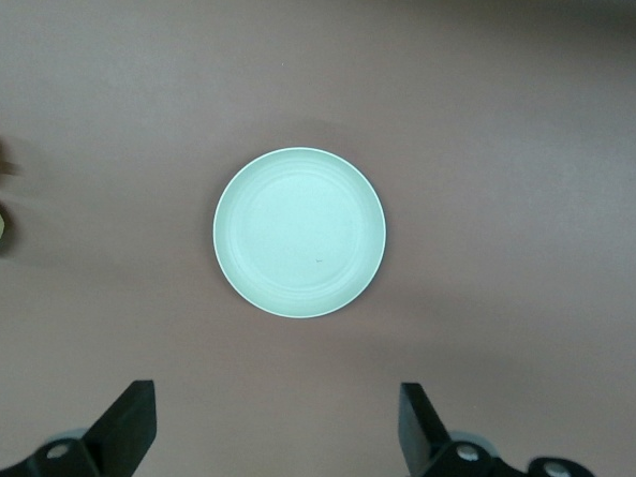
> what correction lines the end effector up with the green plate at (x=300, y=232)? horizontal and vertical
[A] right by 0.4 cm, down by 2.5 cm
[B] right by 0.4 cm, up by 2.5 cm
B
> From the tips of the fingers, how far forward along the approach axis is the green plate at (x=300, y=232)?
[A] 40.0 cm
[B] 73.5 cm
[C] 134.9 cm
[D] 247.7 cm
A
